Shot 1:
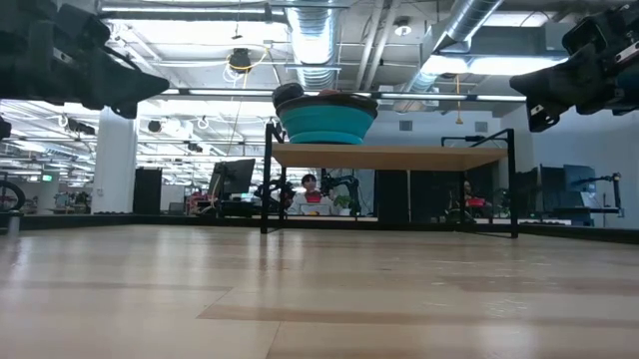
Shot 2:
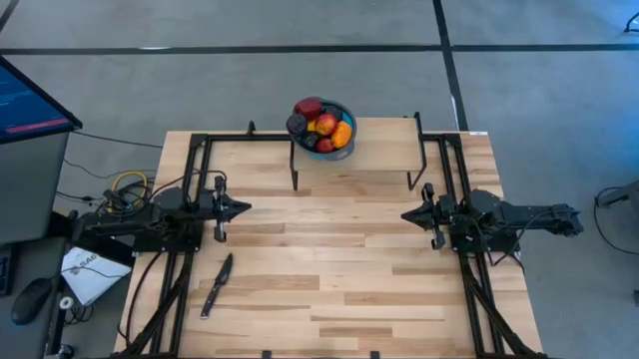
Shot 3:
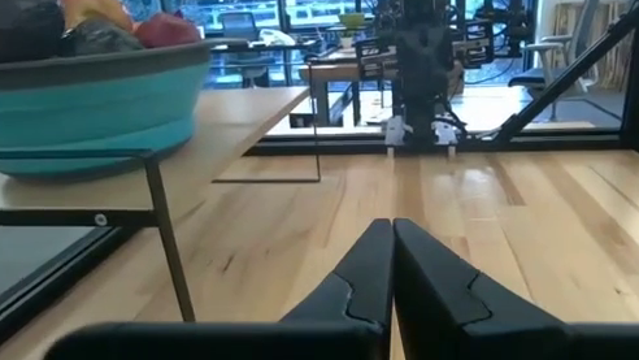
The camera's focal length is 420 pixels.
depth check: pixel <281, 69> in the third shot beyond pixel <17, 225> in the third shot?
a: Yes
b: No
a
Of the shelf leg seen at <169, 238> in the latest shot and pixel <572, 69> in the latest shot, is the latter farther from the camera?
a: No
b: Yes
b
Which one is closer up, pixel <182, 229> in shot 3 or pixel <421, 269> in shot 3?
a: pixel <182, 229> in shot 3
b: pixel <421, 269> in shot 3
b
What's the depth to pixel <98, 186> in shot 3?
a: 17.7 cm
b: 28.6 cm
b
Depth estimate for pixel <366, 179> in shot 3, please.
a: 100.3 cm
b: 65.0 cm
b
